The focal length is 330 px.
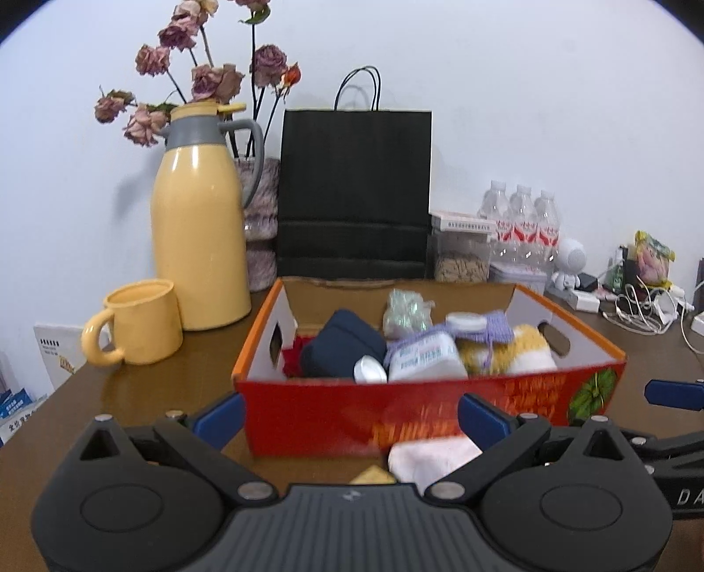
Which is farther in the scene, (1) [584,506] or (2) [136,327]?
(2) [136,327]

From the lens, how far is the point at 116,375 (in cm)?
30.2

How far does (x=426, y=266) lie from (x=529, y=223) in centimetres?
25.0

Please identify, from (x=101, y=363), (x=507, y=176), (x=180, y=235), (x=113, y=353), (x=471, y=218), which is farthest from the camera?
(x=507, y=176)

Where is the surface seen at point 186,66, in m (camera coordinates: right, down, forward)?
(-0.364, -0.550, 0.486)

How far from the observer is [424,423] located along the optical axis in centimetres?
21.2

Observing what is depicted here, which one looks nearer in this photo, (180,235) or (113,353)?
(113,353)

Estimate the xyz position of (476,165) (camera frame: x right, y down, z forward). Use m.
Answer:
(0.254, -0.314, 0.586)

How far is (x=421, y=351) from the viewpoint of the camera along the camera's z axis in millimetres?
272

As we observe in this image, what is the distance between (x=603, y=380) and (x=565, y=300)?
452 mm

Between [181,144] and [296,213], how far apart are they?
231 millimetres

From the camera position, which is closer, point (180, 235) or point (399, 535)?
point (399, 535)

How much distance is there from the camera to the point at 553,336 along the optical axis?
333mm

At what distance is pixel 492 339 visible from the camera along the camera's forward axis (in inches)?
11.07

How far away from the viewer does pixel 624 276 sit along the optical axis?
60.7 centimetres

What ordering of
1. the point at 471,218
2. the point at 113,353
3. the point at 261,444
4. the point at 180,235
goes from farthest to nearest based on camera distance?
the point at 471,218, the point at 180,235, the point at 113,353, the point at 261,444

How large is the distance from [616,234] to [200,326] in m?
0.943

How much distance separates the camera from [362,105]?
547 millimetres

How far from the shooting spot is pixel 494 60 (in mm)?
489

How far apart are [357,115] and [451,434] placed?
0.494 m

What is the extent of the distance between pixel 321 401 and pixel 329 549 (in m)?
0.155

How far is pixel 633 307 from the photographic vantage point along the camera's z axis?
536mm

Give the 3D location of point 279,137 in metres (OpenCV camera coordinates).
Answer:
(-0.147, -0.357, 0.567)
